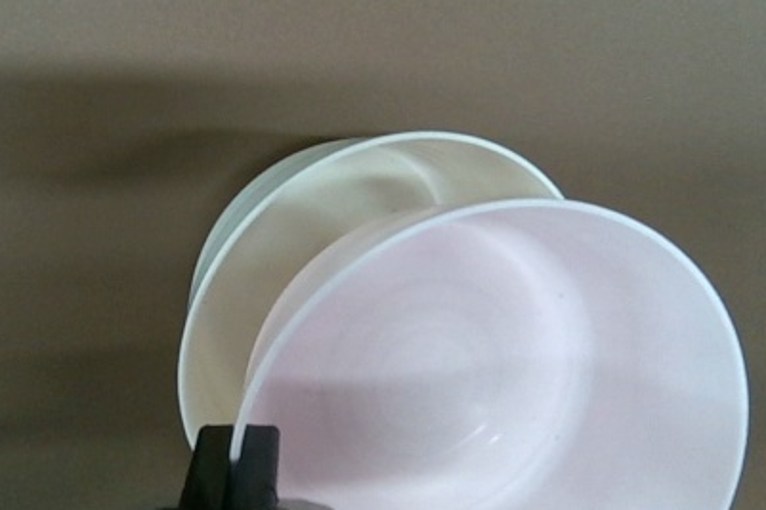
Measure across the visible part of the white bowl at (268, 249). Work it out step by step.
Physical span ≈ 11.0 cm
Opposite edges: (182, 341), (479, 140)
Span in pixels = √((479 − 182)² + (341 − 140)²) = 359 px
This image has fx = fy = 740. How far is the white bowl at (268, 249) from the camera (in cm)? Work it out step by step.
Depth = focal length × physical span / span in pixels = 740 × 11.0 / 359 = 22.7 cm
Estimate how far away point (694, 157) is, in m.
0.268
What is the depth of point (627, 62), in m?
0.247
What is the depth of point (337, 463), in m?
0.198
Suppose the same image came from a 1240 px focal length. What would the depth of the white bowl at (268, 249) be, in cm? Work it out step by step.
Depth = focal length × physical span / span in pixels = 1240 × 11.0 / 359 = 38.0 cm
